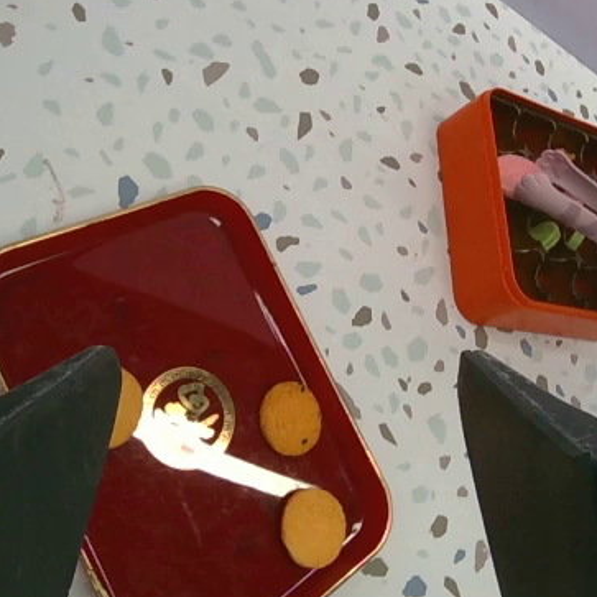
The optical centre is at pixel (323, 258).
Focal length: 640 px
Relative to the camera, where is the orange cookie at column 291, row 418? Axes are x right, y down, z forward; units are centimeters.
(-1.8, 9.5, 38.0)
